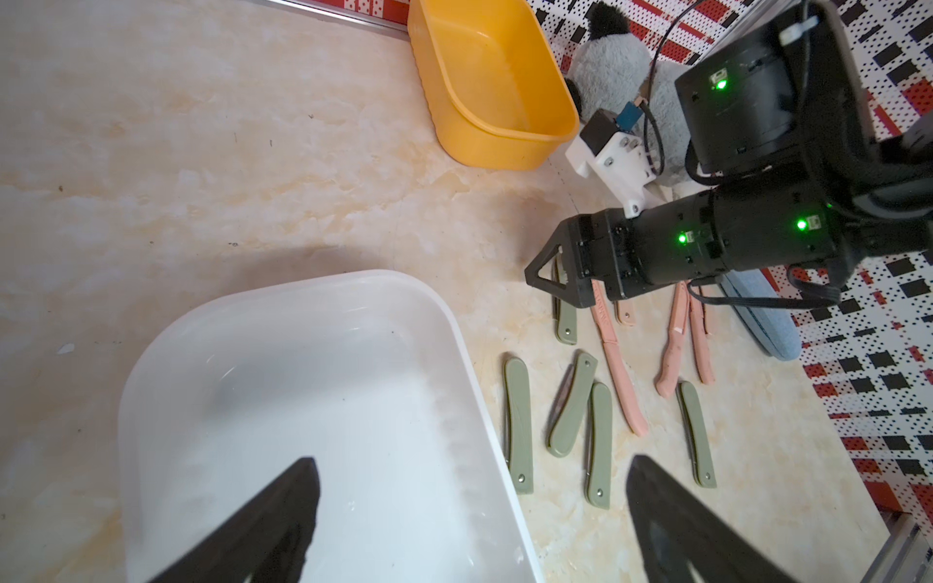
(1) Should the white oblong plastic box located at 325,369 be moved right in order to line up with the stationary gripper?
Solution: Yes
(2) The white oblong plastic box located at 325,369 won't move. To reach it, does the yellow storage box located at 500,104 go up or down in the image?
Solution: down
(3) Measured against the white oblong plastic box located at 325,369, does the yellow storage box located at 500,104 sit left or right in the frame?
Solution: right
